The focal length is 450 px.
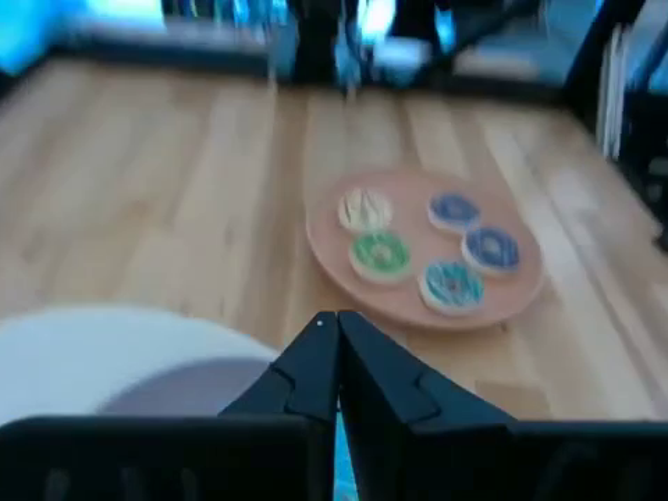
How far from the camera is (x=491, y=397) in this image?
12.07 inches

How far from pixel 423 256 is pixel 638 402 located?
0.18m

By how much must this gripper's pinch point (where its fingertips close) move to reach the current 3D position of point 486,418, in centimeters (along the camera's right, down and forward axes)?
(1.8, 0.1, -5.0)

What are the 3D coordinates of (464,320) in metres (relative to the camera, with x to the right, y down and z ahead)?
(0.092, 0.050, 0.330)

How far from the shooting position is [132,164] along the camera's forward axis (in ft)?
1.45

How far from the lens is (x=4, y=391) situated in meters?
0.26

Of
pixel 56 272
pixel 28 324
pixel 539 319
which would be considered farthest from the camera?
pixel 539 319

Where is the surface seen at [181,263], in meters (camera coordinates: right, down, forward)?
(-0.123, 0.011, 0.355)

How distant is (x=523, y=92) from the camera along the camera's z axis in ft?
2.16

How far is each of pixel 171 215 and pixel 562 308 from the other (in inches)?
13.34

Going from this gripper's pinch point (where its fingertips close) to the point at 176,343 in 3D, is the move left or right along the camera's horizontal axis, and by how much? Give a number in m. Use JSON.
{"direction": "left", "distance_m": 0.109}

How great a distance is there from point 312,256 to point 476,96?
16.45 inches

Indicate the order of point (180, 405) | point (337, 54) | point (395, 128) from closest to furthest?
point (180, 405) → point (395, 128) → point (337, 54)

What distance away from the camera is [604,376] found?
0.33 meters

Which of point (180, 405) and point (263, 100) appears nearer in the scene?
point (180, 405)

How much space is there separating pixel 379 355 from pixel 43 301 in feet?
1.04

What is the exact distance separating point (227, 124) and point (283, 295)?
26.8cm

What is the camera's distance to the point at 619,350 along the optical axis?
1.153 ft

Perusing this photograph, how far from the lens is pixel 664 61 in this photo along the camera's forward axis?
2798mm

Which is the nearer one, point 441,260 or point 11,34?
point 441,260

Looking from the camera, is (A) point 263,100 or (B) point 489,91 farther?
(B) point 489,91

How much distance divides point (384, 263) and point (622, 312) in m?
0.20

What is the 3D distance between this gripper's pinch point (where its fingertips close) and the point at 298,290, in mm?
244

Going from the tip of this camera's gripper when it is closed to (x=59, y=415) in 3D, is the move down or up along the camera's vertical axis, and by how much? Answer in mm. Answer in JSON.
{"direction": "down", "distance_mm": 78}

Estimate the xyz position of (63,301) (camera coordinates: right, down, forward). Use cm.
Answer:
(-19.8, 3.7, 31.3)

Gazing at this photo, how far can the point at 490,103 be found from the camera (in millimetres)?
651

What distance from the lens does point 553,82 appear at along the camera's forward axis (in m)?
0.67
